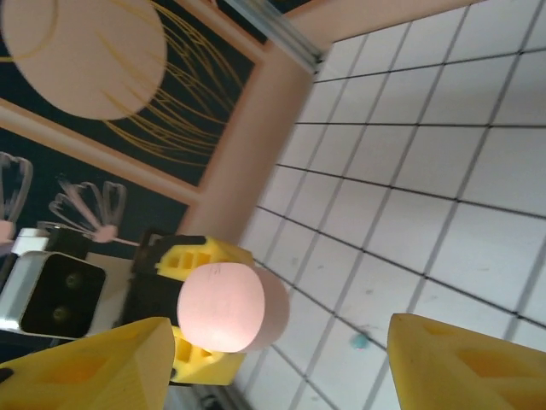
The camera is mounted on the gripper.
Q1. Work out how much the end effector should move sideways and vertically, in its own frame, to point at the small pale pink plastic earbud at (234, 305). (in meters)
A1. left 0.019 m / down 0.033 m

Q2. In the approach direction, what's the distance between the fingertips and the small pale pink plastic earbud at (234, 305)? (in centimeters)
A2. 4.7 cm

